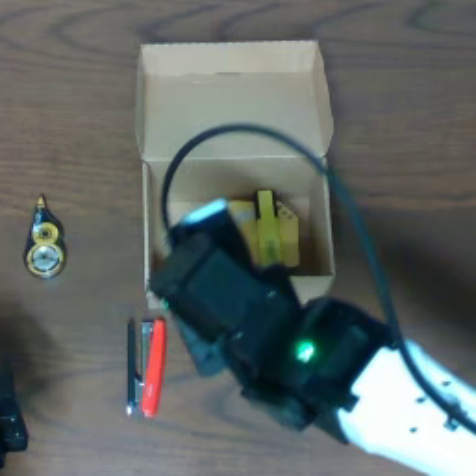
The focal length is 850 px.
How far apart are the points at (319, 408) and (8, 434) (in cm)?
34.7
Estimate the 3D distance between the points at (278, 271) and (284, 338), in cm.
12.6
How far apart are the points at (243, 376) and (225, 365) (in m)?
0.108
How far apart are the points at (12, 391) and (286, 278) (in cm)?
25.6
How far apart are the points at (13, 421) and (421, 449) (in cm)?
38.7
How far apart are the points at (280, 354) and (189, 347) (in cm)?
16.4
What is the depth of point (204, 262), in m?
0.545
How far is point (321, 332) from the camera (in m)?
0.523
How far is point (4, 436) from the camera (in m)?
0.749
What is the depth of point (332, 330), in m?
0.521
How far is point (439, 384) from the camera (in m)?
0.485
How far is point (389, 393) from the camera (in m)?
0.489
